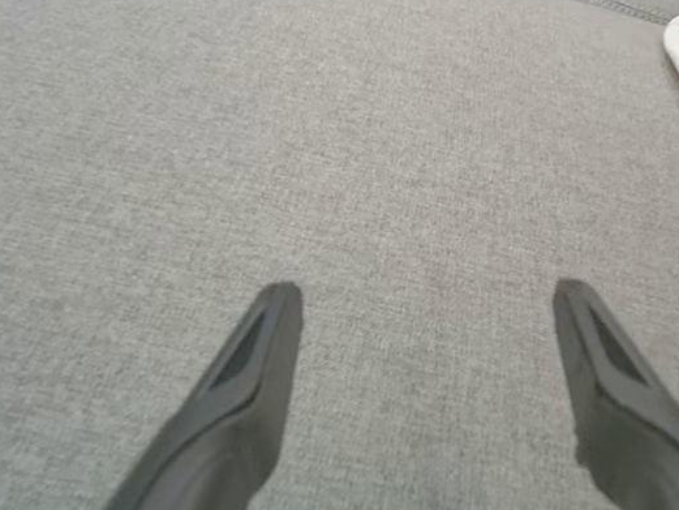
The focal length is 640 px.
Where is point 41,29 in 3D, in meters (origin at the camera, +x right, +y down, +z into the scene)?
(-0.102, -0.078, 0.232)

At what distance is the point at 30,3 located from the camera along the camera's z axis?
24.5 cm

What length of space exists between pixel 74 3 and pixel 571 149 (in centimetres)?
19.2

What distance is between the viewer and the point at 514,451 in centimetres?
14.0

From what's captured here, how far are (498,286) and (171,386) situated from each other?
87 millimetres

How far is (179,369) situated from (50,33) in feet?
0.481

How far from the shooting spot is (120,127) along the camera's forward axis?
197 mm

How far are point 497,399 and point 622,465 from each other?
0.073 m

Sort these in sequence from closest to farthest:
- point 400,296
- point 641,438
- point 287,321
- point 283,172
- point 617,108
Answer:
point 641,438 → point 287,321 → point 400,296 → point 283,172 → point 617,108

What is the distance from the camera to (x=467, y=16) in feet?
0.983

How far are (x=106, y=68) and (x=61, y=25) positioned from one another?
3.4cm

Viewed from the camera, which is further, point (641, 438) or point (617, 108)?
point (617, 108)

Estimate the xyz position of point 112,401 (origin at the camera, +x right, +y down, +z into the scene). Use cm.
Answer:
(-4.7, 3.1, 14.0)

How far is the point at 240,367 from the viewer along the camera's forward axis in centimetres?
8.6

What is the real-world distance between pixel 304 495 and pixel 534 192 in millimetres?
122

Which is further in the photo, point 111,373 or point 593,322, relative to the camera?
point 111,373

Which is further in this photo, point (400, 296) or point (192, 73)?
point (192, 73)

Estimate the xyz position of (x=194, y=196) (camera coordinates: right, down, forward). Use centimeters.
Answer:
(-3.9, -1.6, 18.1)

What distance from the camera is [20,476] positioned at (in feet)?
0.422

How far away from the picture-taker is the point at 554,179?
0.208 metres

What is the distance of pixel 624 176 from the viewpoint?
0.215 meters

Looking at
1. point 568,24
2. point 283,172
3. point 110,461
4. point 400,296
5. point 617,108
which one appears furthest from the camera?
point 568,24

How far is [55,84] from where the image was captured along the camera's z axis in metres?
0.209
